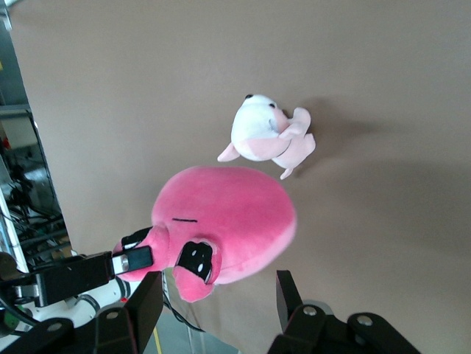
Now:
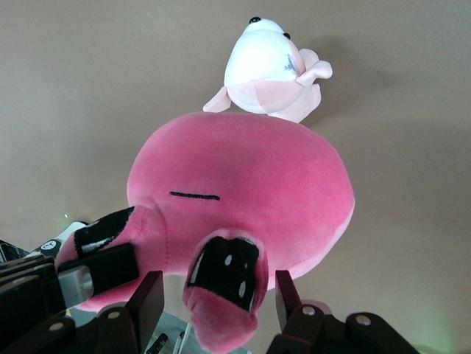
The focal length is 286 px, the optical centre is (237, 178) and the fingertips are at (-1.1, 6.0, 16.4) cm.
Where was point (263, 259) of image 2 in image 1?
[216, 254]
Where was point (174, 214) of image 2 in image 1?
[174, 231]
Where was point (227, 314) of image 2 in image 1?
[190, 279]
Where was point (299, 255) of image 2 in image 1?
[247, 254]
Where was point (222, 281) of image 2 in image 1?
[189, 263]
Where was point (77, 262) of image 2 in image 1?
[122, 252]
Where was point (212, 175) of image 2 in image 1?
[194, 208]
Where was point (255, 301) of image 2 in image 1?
[211, 276]
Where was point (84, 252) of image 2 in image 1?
[125, 248]
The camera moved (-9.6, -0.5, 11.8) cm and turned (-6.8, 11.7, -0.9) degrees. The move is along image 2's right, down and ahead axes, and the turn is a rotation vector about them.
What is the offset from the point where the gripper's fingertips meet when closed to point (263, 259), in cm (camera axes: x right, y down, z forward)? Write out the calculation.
Same point in image 1: (216, 254)
Lens distortion: small
Corrected for the turn = (216, 254) rotated by (6.8, -11.7, 0.9) degrees = (156, 220)
Parallax in x = 156 − 263 = -107 px
Pixels from centre = 156 − 237 = -81 px
Depth = (focal length × move right − pixels from centre × move ahead) / parallax = (286 × (-9.6) − (-81) × 11.8) / (-107) = (-2745.6 − (-955.8)) / (-107) = -1789.8 / (-107) = 16.7 cm
Right of the camera = (x − centre x) × depth / focal length = (263 − 237) × 16.7 / 286 = 1.5 cm
Down from the camera = (y − centre y) × depth / focal length = (259 − 178) × 16.7 / 286 = 4.7 cm
Offset = (right, down, depth) − fingertips = (1.5, 4.7, 16.7) − (-1.1, 6.0, 16.4) = (2.6, -1.3, 0.3) cm
Between the fingers? maybe
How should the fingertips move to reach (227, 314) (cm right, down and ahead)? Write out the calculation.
Same point in image 1: (190, 279)
Lens distortion: small
Corrected for the turn = (190, 279) rotated by (6.8, -11.7, 0.9) degrees = (128, 245)
Parallax in x = 128 − 227 = -99 px
Pixels from centre = 128 − 237 = -109 px
Depth = (focal length × move right − pixels from centre × move ahead) / parallax = (286 × (-9.6) − (-109) × 11.8) / (-99) = (-2745.6 − (-1286.2)) / (-99) = -1459.4 / (-99) = 14.7 cm
Right of the camera = (x − centre x) × depth / focal length = (227 − 237) × 14.7 / 286 = -0.5 cm
Down from the camera = (y − centre y) × depth / focal length = (314 − 178) × 14.7 / 286 = 7.0 cm
Offset = (right, down, depth) − fingertips = (-0.5, 7.0, 14.7) − (-1.1, 6.0, 16.4) = (0.6, 1.0, -1.7) cm
Between the fingers? yes
